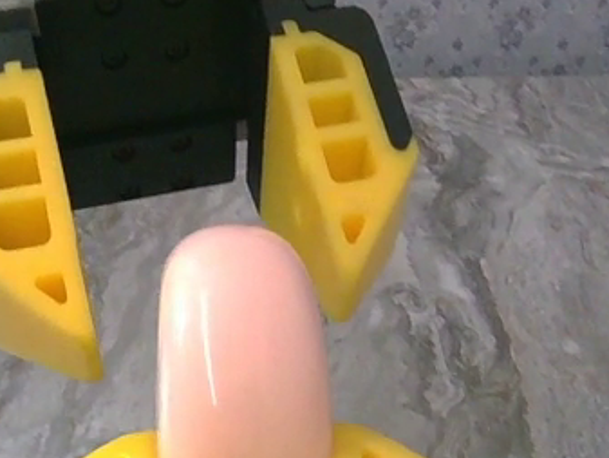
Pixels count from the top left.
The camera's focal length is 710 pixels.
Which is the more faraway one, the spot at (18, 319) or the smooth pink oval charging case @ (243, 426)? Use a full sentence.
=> Comparing the smooth pink oval charging case @ (243, 426) and the spot at (18, 319), the more distant object is the spot at (18, 319).
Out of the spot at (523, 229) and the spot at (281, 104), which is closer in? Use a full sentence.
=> Between the spot at (281, 104) and the spot at (523, 229), the nearer to the camera turns out to be the spot at (281, 104).
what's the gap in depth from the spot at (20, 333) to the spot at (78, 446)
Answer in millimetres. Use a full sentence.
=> How much farther the spot at (78, 446) is than the spot at (20, 333) from the camera: 223mm.
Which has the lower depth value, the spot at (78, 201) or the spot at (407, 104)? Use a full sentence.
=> For the spot at (78, 201) versus the spot at (407, 104), closer to the camera is the spot at (78, 201).
